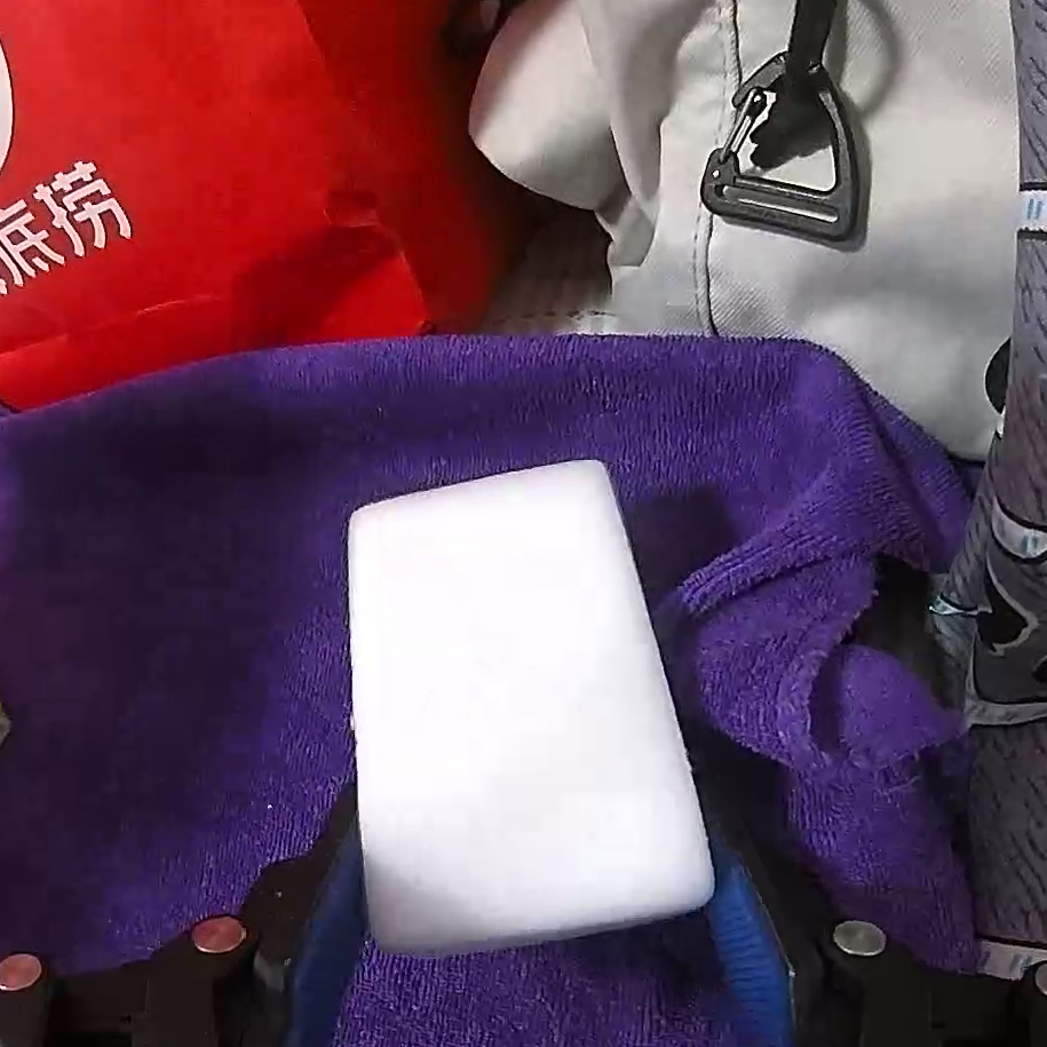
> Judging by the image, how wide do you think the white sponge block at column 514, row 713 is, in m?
~0.049 meters
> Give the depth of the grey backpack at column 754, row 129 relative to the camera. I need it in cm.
~10.9 centimeters
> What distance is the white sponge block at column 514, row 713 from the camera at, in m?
~0.102 meters
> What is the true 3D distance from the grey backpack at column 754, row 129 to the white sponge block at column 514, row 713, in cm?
~11.9 centimeters
